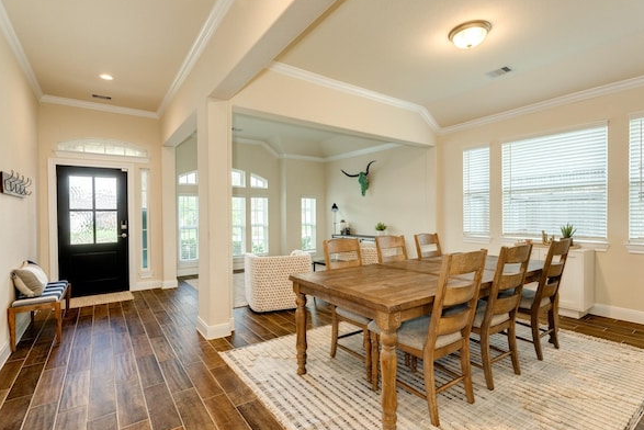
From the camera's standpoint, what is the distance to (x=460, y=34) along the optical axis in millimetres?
2935

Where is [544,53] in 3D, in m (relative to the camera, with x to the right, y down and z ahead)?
(2.39, -1.74, 3.48)

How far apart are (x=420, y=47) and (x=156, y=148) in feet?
14.4

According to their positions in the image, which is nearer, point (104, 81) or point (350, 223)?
point (104, 81)

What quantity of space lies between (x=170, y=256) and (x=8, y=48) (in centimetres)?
340

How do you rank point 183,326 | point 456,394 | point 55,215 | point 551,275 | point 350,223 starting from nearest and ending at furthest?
point 456,394 < point 551,275 < point 183,326 < point 55,215 < point 350,223

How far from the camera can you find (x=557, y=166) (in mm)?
4252

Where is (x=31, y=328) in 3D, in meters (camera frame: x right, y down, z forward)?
(-3.21, 1.25, 3.57)

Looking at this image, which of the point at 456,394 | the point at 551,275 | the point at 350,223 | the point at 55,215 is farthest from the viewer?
the point at 350,223

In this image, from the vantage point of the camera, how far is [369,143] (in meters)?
6.94

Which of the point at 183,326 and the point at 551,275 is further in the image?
the point at 183,326

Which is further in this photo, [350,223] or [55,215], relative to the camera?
[350,223]

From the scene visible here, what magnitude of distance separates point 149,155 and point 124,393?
13.4ft

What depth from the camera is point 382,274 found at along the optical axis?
258 centimetres

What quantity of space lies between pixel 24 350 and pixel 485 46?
5364mm

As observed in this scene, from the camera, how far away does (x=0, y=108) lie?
2827 mm

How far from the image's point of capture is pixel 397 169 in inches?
253

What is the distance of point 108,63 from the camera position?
366 cm

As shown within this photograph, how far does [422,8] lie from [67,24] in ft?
10.4

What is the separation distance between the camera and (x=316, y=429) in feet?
6.18

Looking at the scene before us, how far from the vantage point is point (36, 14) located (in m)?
2.80

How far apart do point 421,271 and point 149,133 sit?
494cm

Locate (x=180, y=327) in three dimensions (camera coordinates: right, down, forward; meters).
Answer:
(-1.59, 1.27, 3.64)
